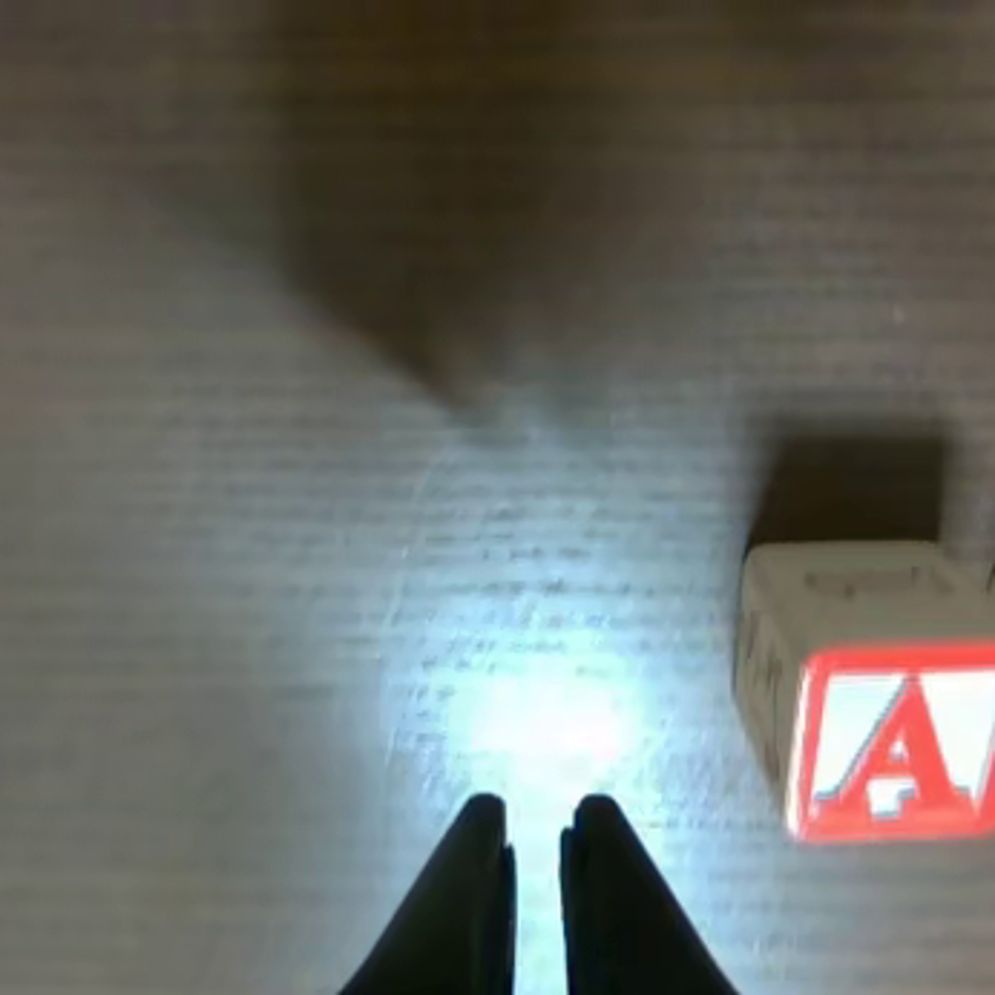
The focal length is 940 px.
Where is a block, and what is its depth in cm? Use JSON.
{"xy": [884, 662], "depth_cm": 11.1}
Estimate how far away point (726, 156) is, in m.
0.117
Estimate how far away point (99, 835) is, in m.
0.154
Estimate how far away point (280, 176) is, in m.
0.116
